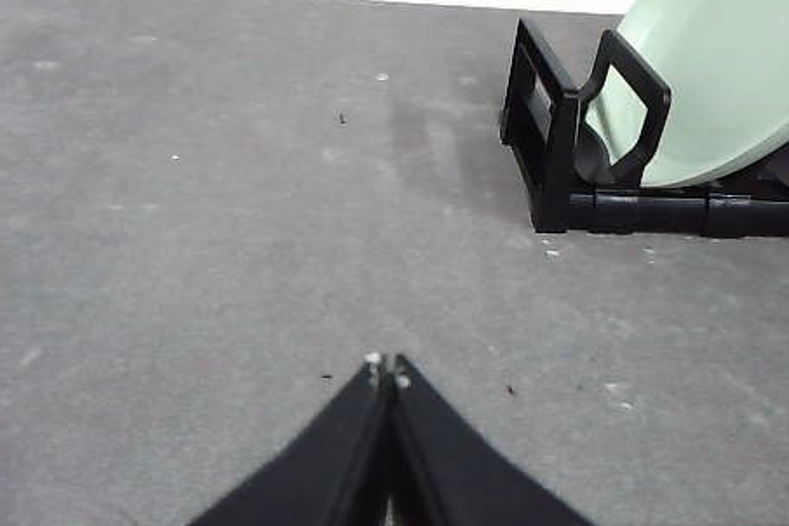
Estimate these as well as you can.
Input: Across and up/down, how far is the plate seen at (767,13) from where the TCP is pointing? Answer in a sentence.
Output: That's 207 mm right and 27 mm up.
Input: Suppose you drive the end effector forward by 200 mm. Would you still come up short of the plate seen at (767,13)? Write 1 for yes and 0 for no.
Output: 1
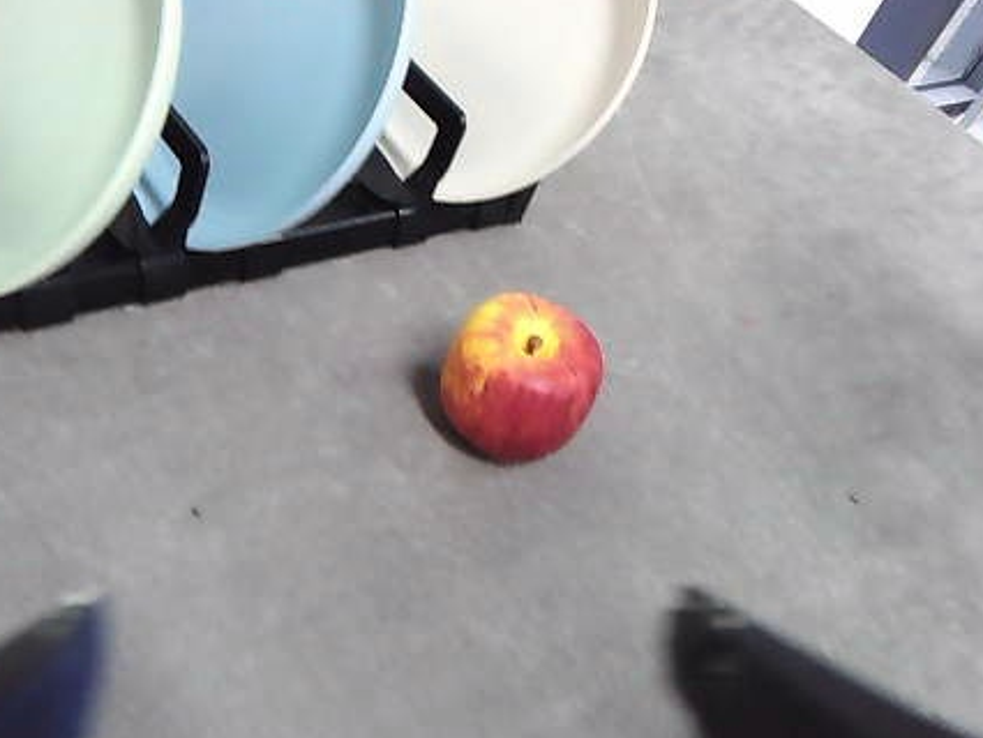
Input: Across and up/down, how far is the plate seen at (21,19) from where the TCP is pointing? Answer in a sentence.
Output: That's 160 mm left and 73 mm up.
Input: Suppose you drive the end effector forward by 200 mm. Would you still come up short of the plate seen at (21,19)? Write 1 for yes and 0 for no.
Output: 1
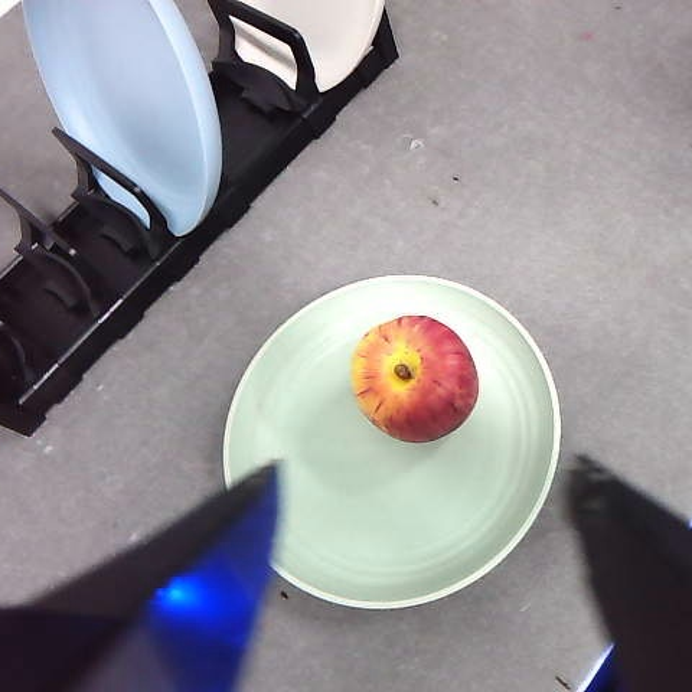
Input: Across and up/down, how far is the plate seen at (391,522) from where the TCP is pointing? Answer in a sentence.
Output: That's 20 mm left and 160 mm down.
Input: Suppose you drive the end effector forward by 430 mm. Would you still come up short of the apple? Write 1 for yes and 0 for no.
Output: 0
